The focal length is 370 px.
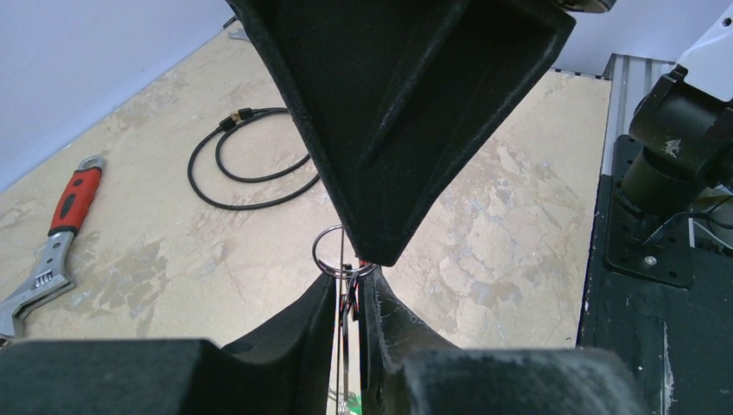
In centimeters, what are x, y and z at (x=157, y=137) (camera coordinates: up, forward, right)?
(10.7, 54.0, -31.4)

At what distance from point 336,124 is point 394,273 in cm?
29.8

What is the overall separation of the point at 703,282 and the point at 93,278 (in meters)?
0.60

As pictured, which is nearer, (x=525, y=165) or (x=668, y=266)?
(x=668, y=266)

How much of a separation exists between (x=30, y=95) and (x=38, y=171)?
4.33 inches

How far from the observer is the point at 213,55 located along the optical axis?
26.89 inches

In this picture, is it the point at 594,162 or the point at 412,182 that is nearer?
the point at 412,182

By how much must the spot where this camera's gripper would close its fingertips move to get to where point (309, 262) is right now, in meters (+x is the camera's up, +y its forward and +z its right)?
(-0.030, 0.240, -0.058)

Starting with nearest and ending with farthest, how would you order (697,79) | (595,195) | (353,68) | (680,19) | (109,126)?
(353,68)
(697,79)
(595,195)
(680,19)
(109,126)

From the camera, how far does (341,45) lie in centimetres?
7.9

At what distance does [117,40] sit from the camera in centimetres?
60.3

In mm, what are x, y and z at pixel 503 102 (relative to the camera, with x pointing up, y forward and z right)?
(24, 83, 29)

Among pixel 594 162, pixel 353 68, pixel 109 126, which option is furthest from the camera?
pixel 109 126

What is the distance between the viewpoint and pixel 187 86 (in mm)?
620

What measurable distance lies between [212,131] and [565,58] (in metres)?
0.56

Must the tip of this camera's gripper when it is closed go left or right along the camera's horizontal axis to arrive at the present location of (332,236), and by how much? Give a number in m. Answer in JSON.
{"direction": "left", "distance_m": 0.036}

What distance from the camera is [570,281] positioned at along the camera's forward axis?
0.35 m

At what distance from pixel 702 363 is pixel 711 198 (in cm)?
18.6

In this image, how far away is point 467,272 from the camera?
0.37 m

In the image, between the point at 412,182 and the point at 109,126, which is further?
the point at 109,126

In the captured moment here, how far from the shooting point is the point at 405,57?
0.08m

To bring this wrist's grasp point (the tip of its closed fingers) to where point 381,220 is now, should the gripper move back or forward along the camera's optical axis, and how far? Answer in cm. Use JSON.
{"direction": "back", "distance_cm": 4.3}

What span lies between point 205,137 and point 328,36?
1.691 feet

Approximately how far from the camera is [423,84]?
0.281 feet

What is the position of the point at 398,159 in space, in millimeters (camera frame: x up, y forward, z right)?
(13, 96, 7)

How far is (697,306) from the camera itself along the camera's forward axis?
1.054 feet

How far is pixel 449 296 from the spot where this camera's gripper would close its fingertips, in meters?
0.23
